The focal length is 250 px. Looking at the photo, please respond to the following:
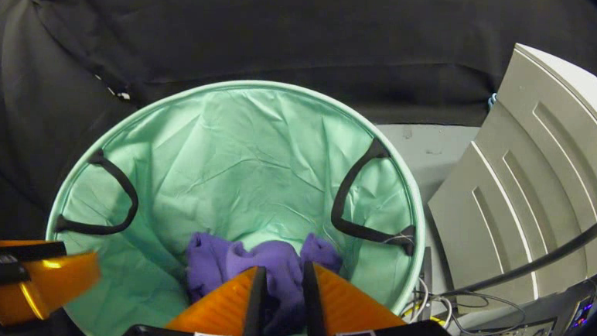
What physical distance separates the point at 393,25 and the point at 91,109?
1045 mm

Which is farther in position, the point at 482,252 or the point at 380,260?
the point at 482,252

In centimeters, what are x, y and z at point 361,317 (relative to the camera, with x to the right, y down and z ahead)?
(2.7, 6.8, 8.1)

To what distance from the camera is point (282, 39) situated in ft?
2.066

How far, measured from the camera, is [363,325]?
7.6 centimetres

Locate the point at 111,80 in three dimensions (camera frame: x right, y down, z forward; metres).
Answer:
(-0.662, -0.361, 0.646)

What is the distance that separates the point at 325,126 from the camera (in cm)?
32.9

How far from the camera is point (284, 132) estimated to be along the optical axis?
380 millimetres

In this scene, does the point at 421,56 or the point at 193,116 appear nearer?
the point at 193,116

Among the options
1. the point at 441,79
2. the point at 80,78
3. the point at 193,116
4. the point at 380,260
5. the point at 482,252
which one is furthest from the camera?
the point at 441,79

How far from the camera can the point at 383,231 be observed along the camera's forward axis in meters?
0.235

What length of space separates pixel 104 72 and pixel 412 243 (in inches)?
39.32

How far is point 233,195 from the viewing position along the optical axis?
1.628 ft

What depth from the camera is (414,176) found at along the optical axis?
76.8 centimetres

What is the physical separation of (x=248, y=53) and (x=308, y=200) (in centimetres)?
52.1

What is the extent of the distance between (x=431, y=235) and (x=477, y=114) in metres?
0.657

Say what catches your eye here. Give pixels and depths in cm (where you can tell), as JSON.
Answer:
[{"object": "black handles", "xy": [341, 204]}, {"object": "garment", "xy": [284, 270]}, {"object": "hamper", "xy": [239, 152], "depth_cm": 41.9}]

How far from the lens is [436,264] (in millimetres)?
586
